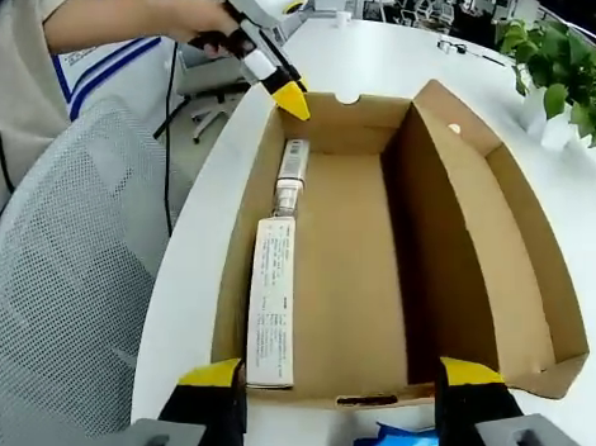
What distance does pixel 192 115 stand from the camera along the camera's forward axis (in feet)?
6.183

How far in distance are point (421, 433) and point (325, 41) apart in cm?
101.2

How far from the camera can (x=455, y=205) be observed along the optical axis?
172 mm

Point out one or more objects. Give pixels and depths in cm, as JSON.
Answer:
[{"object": "long flat carton", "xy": [268, 298], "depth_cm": 16.1}, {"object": "shoe box", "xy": [351, 219], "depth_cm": 27.2}, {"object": "tube", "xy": [289, 176], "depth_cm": 27.5}]

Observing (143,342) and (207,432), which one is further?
(143,342)

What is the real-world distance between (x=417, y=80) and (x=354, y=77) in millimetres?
160

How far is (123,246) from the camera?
0.855 feet

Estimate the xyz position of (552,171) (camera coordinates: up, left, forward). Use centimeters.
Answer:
(11.5, -47.1, 32.7)

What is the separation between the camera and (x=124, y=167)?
0.827 ft

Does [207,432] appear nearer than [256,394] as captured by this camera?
Yes

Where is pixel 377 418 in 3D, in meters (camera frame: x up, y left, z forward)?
(-0.149, -0.055, 0.157)

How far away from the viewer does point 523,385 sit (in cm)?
8.2

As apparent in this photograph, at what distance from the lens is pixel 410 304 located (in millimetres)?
209

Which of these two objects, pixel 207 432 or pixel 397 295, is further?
pixel 397 295

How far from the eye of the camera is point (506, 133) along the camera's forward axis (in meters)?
0.395

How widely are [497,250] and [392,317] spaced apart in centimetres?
10.5

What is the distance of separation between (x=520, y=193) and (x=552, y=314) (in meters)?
0.154

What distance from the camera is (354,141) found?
319 mm
